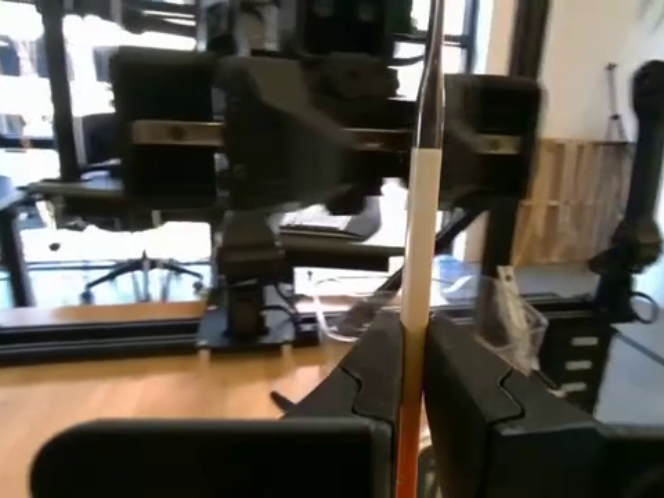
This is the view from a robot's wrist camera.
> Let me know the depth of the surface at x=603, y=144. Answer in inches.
It's roughly 128.1 in from the lens.
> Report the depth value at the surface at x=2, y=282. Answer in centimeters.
279.4 cm or so.
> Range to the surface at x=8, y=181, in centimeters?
Roughly 210.6 cm from the viewpoint.
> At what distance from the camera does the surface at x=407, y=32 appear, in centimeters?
It's roughly 20.9 cm from the lens.
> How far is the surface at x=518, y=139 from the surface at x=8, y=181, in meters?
roughly 2.444 m
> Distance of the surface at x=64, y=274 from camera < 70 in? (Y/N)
N.
